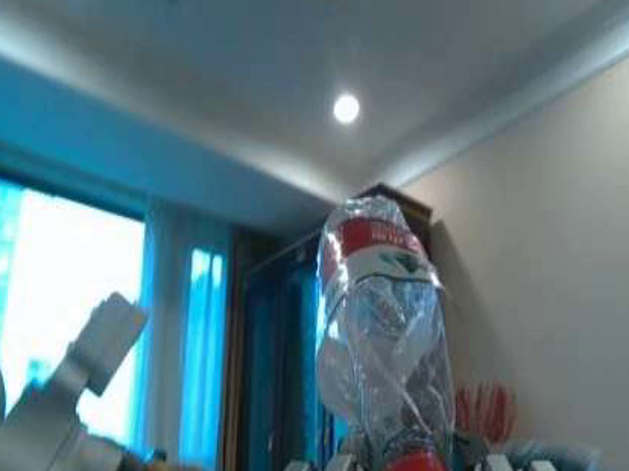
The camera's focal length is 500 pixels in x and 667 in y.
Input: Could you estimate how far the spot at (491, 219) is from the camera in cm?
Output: Roughly 262cm.
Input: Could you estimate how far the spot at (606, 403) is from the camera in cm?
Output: Roughly 189cm.
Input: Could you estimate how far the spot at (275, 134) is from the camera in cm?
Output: Roughly 332cm.
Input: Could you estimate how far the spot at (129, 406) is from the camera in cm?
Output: Roughly 387cm.
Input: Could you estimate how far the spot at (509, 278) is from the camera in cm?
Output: Roughly 244cm.
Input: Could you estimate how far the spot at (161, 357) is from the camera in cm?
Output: Roughly 405cm.
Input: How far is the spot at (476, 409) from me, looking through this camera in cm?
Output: Roughly 240cm.
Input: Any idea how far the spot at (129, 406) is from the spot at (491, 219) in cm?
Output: Roughly 287cm.
